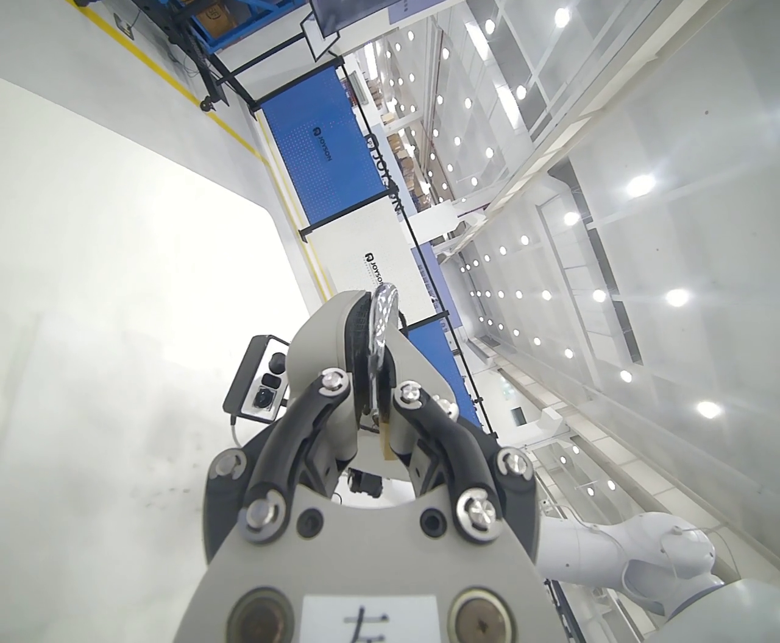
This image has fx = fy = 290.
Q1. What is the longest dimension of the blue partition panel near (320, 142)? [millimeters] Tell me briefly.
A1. Somewhere around 1512 millimeters.

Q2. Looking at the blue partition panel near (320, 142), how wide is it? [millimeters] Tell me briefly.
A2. Just about 936 millimeters.

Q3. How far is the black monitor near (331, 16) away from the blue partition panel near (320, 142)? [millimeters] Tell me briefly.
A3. I'd say 1253 millimeters.

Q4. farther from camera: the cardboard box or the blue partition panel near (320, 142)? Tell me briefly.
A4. I'd go with the blue partition panel.

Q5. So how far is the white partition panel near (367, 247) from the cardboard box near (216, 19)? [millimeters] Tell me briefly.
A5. That's roughly 2312 millimeters.

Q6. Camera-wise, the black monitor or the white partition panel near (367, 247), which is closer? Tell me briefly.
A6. The closer one is the black monitor.

